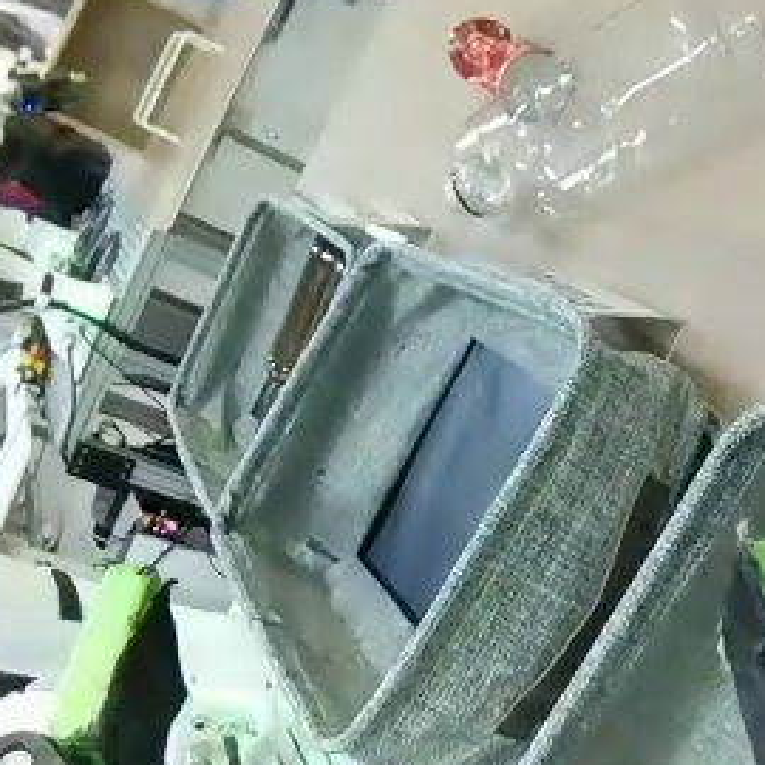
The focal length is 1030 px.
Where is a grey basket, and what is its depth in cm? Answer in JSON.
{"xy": [403, 695], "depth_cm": 40.0}
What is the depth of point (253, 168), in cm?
286.9
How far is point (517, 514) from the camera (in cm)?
40.0
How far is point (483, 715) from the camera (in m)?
0.409
